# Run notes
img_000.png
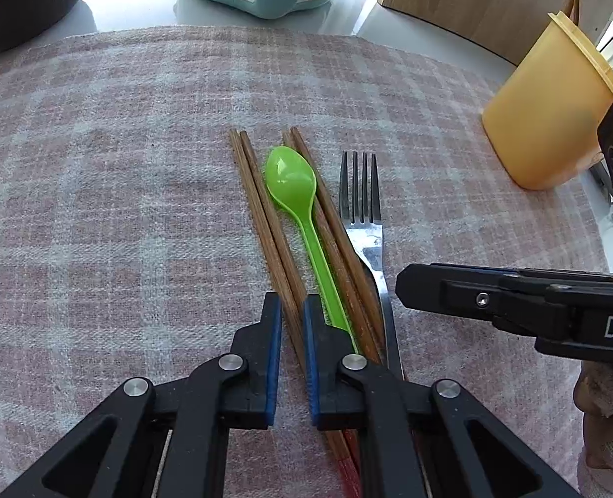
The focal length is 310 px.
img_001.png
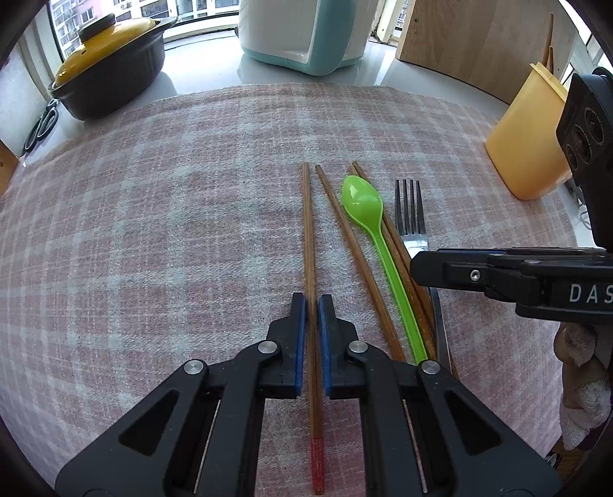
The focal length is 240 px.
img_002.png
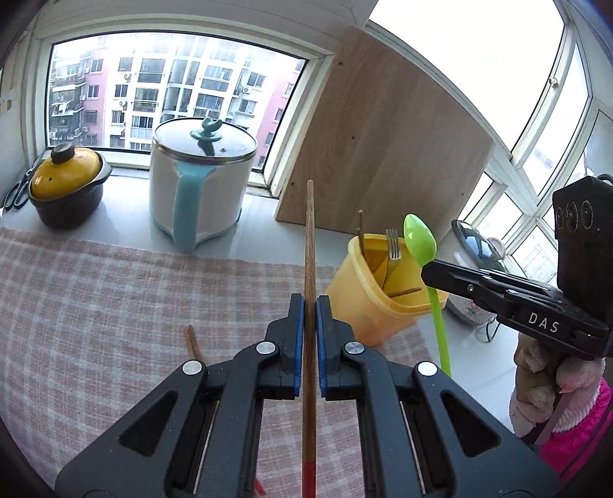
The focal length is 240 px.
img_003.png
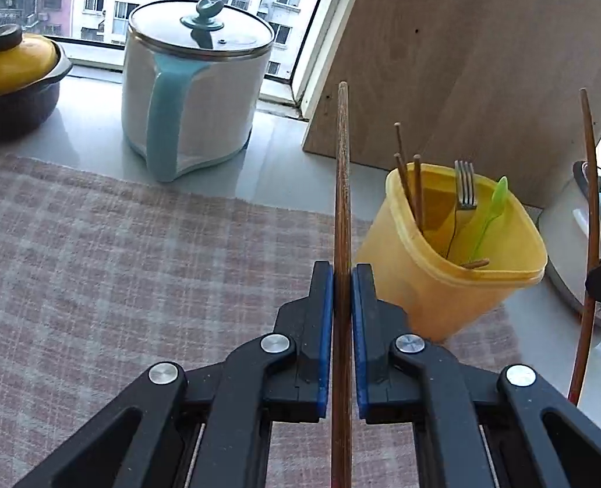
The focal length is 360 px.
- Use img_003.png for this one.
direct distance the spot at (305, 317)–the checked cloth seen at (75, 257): 0.284 m.
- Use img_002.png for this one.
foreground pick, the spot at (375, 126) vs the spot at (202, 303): The spot at (202, 303).
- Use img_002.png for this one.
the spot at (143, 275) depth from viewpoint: 0.269 m.
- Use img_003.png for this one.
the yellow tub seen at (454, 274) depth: 0.215 m.
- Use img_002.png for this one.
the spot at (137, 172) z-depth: 0.403 m.
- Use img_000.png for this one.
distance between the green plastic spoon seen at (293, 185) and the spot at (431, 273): 0.077 m.
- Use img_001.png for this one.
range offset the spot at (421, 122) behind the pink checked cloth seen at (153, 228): 0.074 m.
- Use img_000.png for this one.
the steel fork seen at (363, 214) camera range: 0.162 m.
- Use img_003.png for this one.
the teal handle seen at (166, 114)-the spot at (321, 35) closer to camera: The teal handle seen at (166, 114).
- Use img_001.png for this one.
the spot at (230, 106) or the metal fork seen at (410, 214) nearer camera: The metal fork seen at (410, 214).
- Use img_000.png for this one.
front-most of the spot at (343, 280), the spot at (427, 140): The spot at (343, 280).
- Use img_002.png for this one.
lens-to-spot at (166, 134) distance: 0.270 m.
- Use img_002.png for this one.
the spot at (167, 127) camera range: 0.285 m.
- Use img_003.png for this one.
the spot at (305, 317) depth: 0.094 m.
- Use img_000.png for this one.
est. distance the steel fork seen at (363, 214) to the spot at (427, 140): 0.095 m.
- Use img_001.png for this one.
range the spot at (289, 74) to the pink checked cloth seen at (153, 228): 0.213 m.
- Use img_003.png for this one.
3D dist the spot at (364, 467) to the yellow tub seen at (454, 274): 0.175 m.
